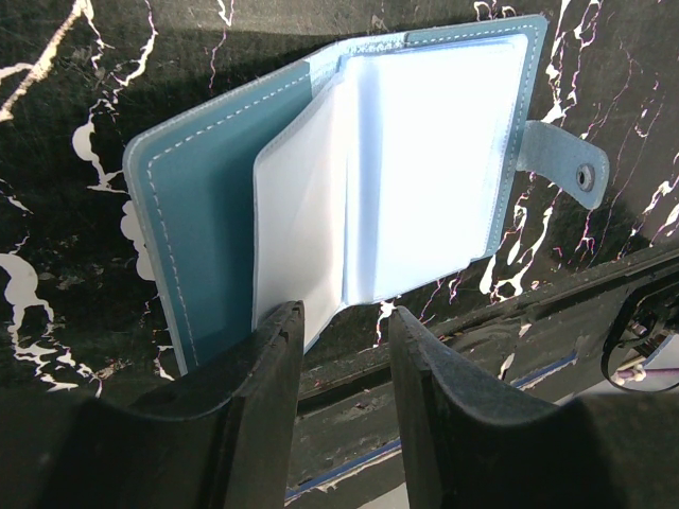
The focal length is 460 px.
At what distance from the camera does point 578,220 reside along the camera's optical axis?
0.254m

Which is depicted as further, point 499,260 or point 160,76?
point 499,260

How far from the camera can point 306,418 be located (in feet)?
0.769

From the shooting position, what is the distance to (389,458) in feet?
0.965

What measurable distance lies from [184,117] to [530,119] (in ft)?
0.470

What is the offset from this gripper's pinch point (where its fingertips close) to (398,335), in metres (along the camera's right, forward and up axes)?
(0.014, -0.029, -0.002)

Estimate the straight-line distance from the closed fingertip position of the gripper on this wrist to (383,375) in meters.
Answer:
0.115

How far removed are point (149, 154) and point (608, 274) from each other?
0.319 metres

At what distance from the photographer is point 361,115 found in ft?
0.465

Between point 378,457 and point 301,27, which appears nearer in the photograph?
point 301,27

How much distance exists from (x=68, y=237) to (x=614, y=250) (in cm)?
30.9

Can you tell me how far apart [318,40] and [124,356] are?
12.0cm

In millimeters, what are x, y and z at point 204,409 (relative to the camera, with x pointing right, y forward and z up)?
(-20, 67, -23)

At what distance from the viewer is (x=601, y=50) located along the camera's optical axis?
189 millimetres

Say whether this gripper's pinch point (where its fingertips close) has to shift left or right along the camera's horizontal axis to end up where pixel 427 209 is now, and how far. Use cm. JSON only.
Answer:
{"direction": "right", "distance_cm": 3.2}

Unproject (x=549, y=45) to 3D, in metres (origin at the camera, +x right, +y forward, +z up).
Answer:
(0.081, 0.174, 0.081)

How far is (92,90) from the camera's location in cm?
11.1

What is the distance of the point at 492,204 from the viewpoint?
0.636 feet

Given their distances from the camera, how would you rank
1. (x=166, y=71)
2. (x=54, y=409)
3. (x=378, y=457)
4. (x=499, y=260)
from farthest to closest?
(x=378, y=457), (x=499, y=260), (x=166, y=71), (x=54, y=409)

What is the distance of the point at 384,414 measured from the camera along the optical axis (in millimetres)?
270

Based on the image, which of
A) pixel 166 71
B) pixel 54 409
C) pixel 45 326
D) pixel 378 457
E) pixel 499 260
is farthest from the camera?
pixel 378 457

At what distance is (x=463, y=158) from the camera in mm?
171

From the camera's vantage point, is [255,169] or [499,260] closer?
[255,169]

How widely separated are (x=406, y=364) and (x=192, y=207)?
0.215 ft

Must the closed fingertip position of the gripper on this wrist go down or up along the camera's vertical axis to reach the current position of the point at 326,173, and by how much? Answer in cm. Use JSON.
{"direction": "up", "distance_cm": 4.4}

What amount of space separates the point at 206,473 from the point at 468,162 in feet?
0.484

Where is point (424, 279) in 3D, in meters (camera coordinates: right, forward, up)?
(0.037, 0.197, -0.011)
